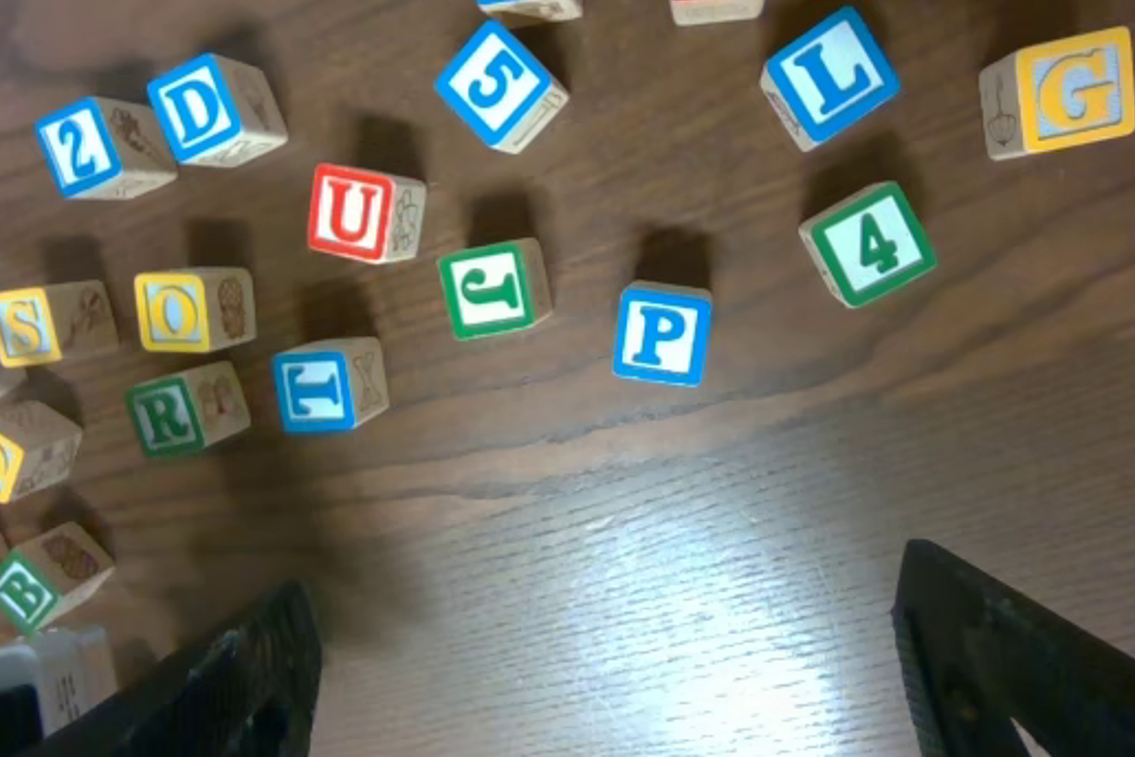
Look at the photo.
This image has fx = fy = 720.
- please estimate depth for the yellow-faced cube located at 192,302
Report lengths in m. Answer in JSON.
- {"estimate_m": 0.268}
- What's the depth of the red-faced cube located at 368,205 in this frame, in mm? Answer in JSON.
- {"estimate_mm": 248}
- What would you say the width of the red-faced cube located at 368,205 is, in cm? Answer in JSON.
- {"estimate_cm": 3.9}
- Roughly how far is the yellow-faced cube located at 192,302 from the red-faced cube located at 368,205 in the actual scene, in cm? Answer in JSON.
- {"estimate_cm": 8.2}
